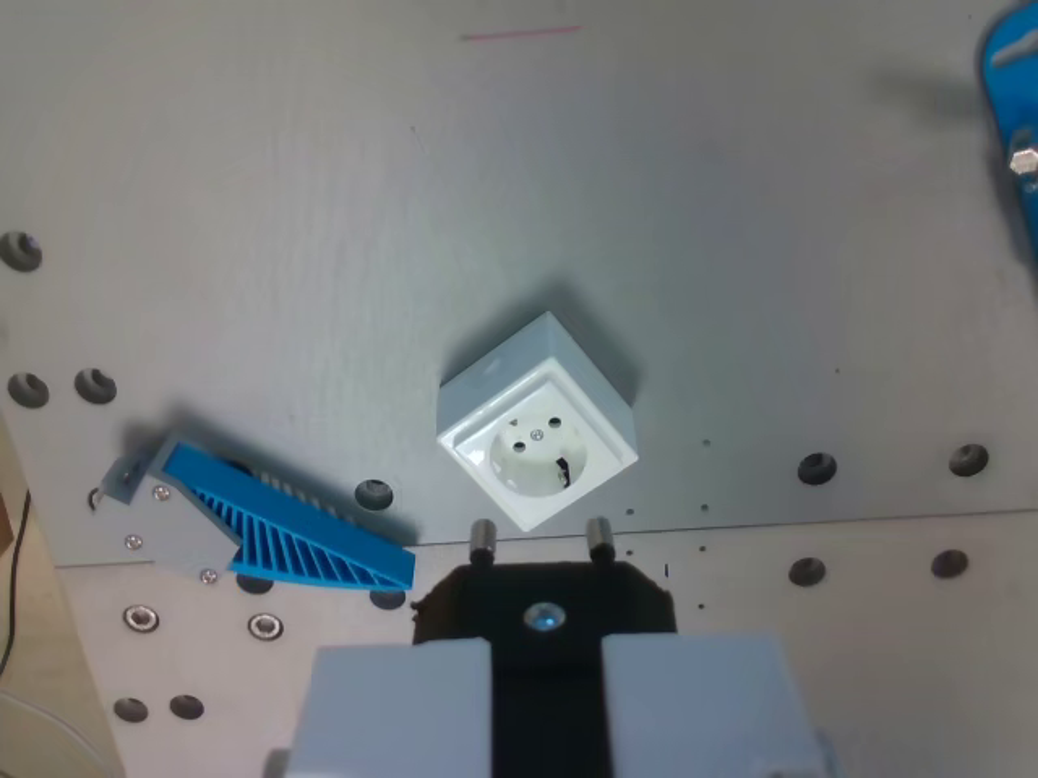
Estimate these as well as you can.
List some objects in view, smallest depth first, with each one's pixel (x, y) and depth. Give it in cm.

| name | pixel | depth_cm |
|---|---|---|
| white power socket | [534, 422] | 41.2 |
| blue ribbed plastic part | [279, 535] | 44.2 |

